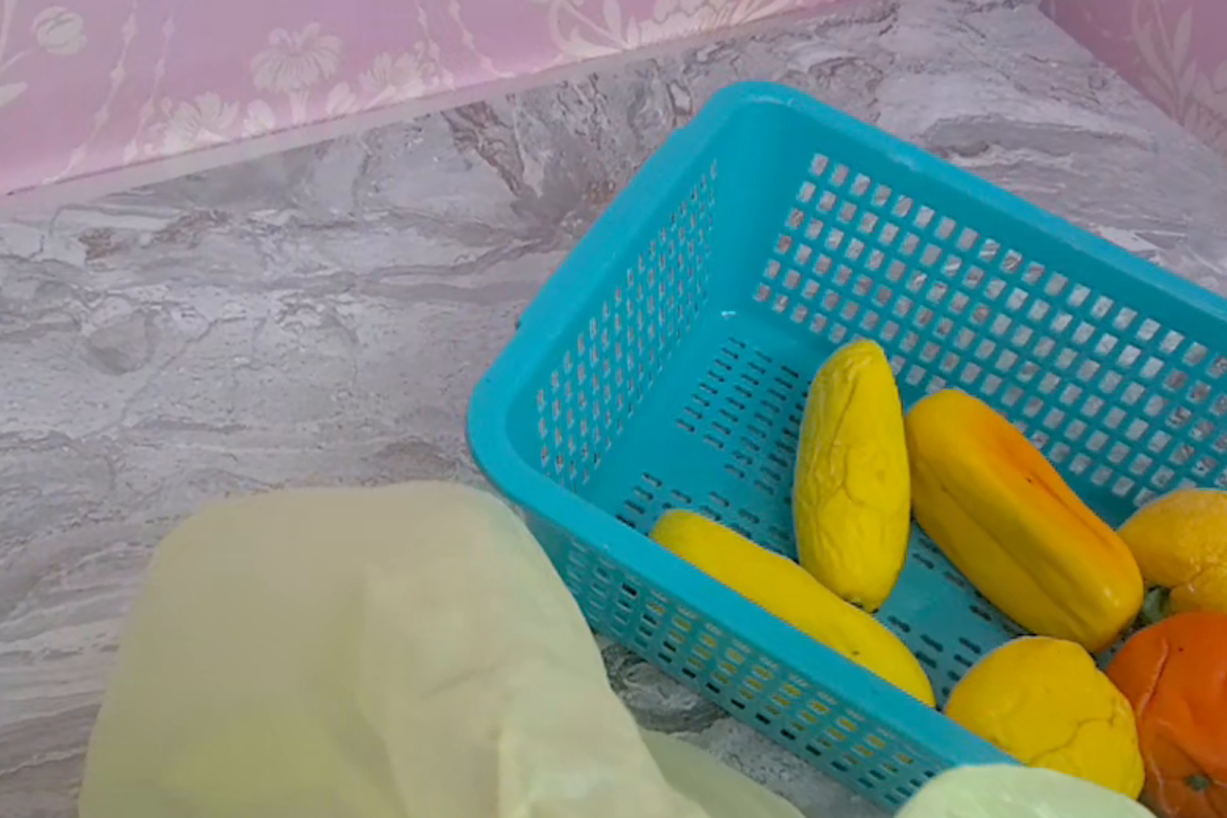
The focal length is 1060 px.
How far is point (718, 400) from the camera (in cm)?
51.4
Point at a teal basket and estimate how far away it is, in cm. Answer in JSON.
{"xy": [790, 232], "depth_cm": 51.5}
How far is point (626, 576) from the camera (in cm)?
35.6
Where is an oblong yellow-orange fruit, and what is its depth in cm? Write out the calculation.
Location: (1031, 546)
Edge pixels: (961, 572), (1062, 478)
Apparent size = √((1062 - 961)² + (572 - 478)²) = 138 px
Actual size ≈ 5.6 cm
Depth = focal length × actual size / apparent size = 1060 × 5.6 / 138 = 43.0 cm
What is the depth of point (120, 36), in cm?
51.4
